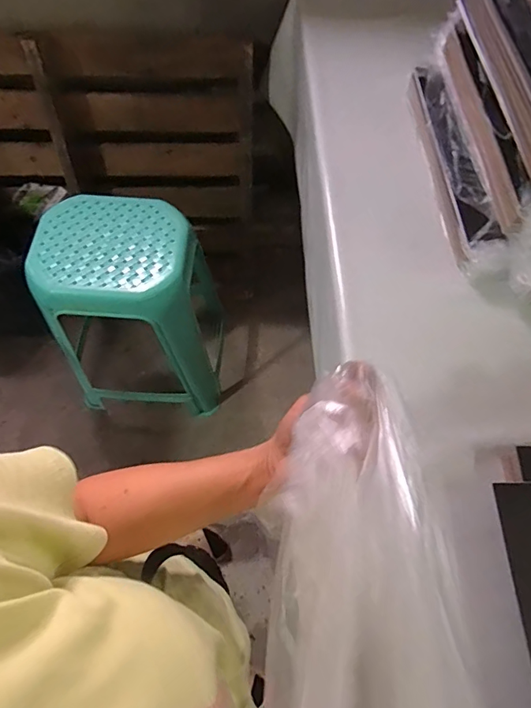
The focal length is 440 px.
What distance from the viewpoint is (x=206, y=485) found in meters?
0.372

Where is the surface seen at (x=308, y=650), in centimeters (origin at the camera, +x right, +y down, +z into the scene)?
(2.6, 18.0, 26.7)

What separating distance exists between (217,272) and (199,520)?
119.7 cm

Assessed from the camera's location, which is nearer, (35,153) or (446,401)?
(446,401)

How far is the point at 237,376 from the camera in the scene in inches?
54.20

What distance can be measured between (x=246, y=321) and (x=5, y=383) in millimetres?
753

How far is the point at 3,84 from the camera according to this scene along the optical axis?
1072mm

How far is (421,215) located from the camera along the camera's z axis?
0.686 meters

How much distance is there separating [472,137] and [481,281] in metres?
0.207

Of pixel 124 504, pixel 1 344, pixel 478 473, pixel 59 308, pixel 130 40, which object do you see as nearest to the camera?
pixel 124 504

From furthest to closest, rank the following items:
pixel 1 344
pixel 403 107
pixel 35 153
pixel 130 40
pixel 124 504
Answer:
pixel 1 344 → pixel 35 153 → pixel 130 40 → pixel 403 107 → pixel 124 504

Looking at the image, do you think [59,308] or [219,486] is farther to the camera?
[59,308]

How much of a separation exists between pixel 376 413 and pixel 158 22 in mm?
1120

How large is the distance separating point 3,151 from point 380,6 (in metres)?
0.997

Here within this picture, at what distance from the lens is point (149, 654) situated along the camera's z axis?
0.733ft

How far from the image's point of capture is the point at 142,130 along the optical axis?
117.0cm

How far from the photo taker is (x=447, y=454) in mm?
526

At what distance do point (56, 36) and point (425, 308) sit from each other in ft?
3.424

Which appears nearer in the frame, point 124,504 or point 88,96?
point 124,504

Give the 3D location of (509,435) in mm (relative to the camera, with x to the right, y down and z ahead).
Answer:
(301, 100, 544)

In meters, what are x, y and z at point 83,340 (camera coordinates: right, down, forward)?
(-0.564, -0.042, 1.367)

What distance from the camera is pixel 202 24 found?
1.004 m

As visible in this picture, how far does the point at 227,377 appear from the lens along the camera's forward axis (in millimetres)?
1373
